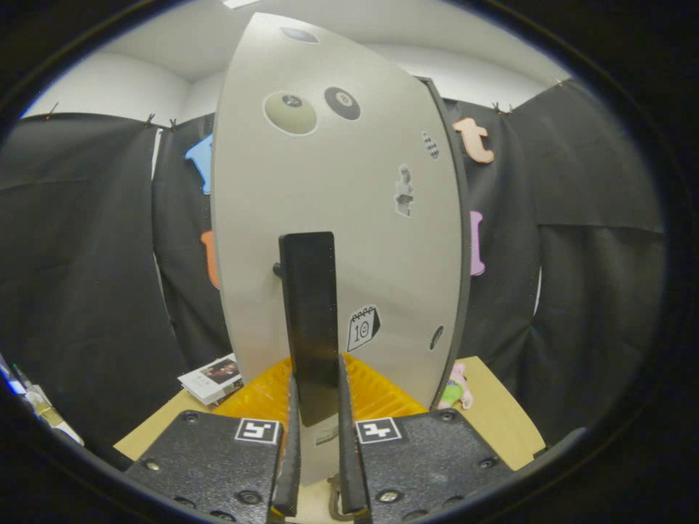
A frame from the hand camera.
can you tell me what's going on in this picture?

a gripper with black fingers is in front of a tall light-coloured panel with stickers on it, with black curtains and colourful letters behind.

If I'm looking through this camera, how far away is the spot at (x=199, y=180)? (in centimetres) A rough figure will do. Format: JSON

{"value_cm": 82}

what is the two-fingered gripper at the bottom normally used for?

grabbing and holding things

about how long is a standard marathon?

a marathon is about 42.2 kilometres long.

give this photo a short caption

gripper facing a stickered panel

How far would I have to move to get from the spot at (x=199, y=180) to the booklet at (x=212, y=378) in a straight line? (in centimetres) A rough figure will do. Format: JSON

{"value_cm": 89}

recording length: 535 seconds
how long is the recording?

the recording is 535 seconds long.

